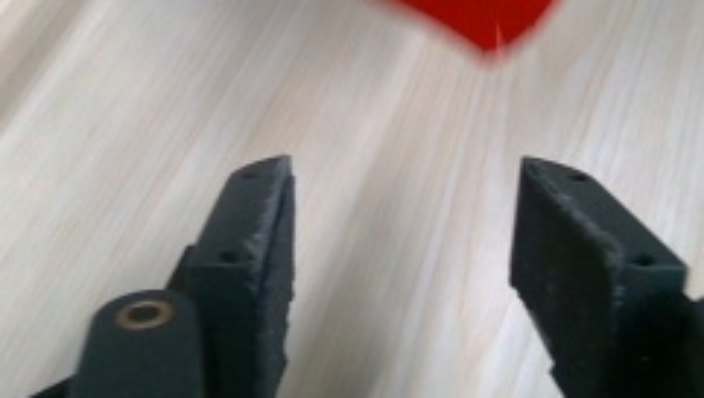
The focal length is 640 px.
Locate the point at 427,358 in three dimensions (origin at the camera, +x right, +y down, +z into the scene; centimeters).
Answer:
(1.7, 3.5, 14.4)

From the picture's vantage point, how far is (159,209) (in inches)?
5.71

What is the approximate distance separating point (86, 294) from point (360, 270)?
6.0 centimetres

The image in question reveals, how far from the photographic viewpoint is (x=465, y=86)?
17.0 cm

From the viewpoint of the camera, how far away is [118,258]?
140 mm

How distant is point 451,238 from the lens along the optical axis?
154 millimetres

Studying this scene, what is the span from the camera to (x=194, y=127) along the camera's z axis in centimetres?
15.3

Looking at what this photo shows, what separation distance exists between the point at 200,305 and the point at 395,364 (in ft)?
0.257

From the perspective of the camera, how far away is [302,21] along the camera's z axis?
16.9 centimetres

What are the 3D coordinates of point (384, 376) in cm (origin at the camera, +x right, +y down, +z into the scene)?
(0.7, 3.9, 14.1)

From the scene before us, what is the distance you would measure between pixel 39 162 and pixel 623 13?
0.167 m

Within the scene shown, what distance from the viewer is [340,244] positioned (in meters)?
0.149

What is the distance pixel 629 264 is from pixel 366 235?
8.4cm

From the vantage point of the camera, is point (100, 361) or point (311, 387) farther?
point (311, 387)

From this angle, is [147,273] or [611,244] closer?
[611,244]

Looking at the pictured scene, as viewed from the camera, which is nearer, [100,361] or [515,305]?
[100,361]

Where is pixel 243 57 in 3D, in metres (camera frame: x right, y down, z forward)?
(-0.028, -0.037, 0.162)

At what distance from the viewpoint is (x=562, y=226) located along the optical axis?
0.086m

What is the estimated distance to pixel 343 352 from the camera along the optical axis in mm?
141

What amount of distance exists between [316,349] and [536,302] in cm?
5.9

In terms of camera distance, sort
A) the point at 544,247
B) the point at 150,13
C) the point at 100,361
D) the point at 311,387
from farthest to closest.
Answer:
the point at 150,13, the point at 311,387, the point at 544,247, the point at 100,361

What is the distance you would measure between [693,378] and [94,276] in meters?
0.115

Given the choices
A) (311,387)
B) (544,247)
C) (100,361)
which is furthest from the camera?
(311,387)
